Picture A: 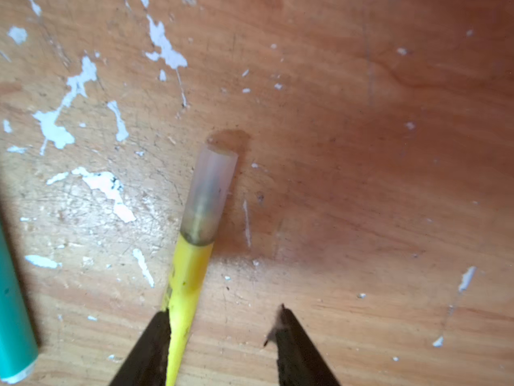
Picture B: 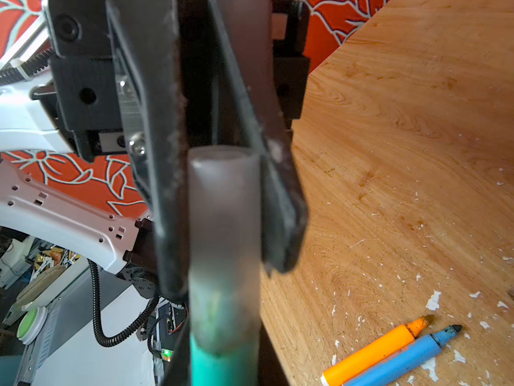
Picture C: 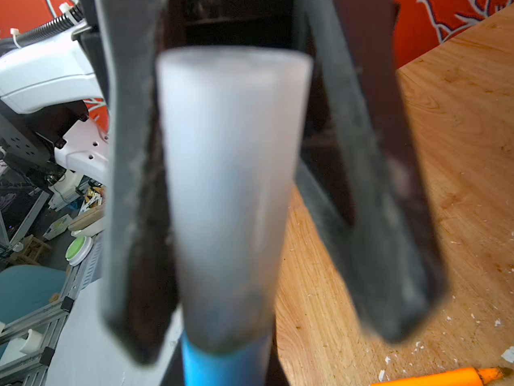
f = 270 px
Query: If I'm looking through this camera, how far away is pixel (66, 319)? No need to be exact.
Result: It's roughly 0.63 meters from the lens.
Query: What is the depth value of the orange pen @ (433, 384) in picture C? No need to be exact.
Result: 0.30 meters or so.
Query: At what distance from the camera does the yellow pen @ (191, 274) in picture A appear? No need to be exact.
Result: The depth is 0.12 meters.
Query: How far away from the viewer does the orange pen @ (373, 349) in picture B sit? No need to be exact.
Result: Close to 0.30 meters.
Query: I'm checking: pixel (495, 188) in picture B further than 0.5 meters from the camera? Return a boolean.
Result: False
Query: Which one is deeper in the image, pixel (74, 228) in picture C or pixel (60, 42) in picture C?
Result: Looks like pixel (74, 228) in picture C.
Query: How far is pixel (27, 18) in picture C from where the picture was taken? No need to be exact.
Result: It's roughly 0.46 meters from the lens.
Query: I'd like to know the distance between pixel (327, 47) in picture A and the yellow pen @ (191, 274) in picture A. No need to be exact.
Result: That's roughly 0.10 meters.
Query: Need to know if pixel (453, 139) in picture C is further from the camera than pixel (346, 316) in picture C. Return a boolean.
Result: True
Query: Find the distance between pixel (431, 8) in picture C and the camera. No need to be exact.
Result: About 0.60 meters.
